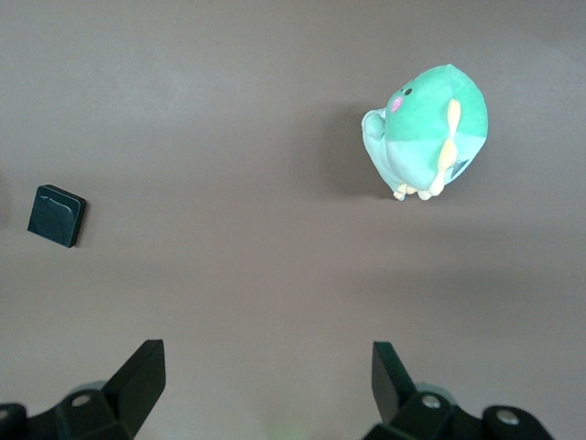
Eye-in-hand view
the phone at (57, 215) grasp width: 7.7 cm
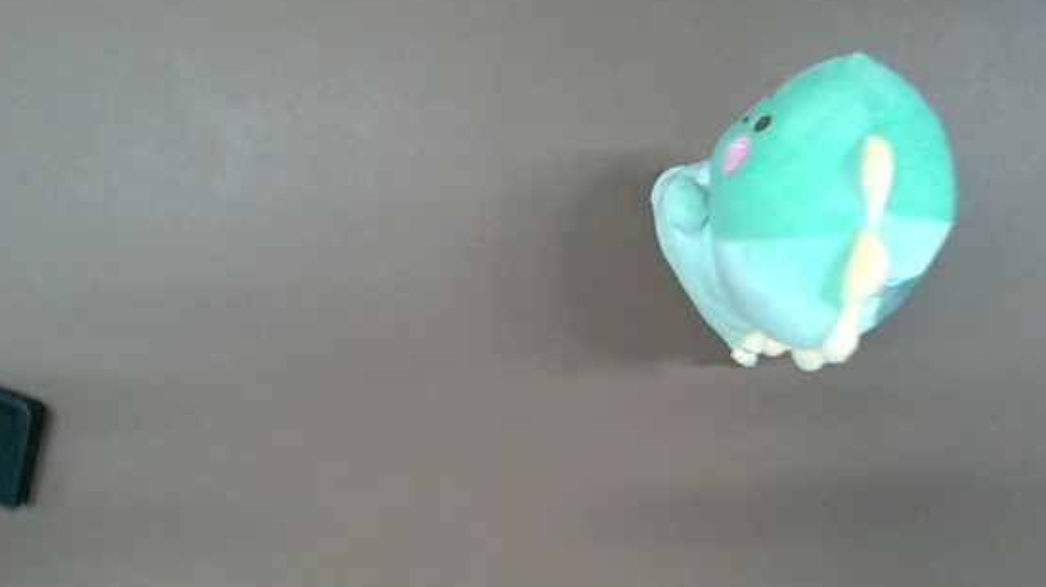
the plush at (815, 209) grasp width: 11.0 cm
